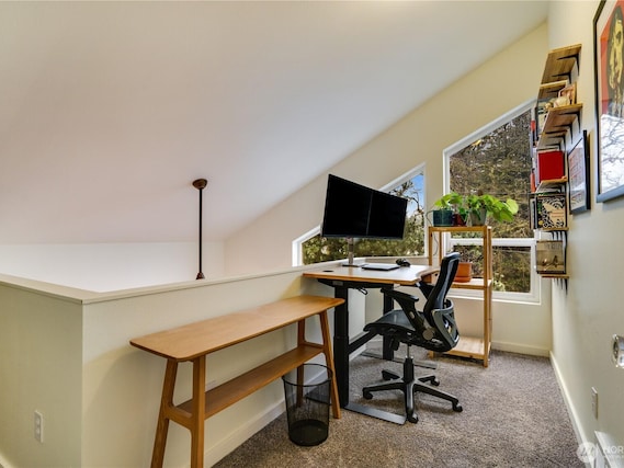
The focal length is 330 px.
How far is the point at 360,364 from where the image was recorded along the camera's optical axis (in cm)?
281

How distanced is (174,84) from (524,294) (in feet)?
11.1

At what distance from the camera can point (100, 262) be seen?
343cm

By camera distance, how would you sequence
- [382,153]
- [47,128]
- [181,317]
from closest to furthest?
[181,317] → [47,128] → [382,153]

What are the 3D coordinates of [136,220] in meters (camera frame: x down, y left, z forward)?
(-0.13, 1.71, 3.36)

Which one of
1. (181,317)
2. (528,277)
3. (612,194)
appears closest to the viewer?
(612,194)

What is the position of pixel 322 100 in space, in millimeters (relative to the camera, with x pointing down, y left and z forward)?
(-1119, -97, 2794)

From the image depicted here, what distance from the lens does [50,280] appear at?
310 cm

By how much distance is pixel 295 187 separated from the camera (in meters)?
4.18

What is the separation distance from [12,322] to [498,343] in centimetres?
352

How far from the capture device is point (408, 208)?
12.1ft

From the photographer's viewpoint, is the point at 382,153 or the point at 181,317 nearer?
the point at 181,317

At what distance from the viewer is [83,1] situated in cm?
152

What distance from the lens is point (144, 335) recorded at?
54.1 inches

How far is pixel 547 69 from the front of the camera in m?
2.02

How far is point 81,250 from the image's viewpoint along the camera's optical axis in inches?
130

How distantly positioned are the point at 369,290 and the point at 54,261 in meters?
2.93

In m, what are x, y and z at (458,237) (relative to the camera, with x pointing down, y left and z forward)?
(0.03, -1.52, 3.38)

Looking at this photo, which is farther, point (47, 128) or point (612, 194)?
point (47, 128)

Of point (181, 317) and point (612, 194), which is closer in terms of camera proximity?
point (612, 194)

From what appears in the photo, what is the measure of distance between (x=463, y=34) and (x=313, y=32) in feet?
4.79

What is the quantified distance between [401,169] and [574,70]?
1.87 metres

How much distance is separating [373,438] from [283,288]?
978 millimetres
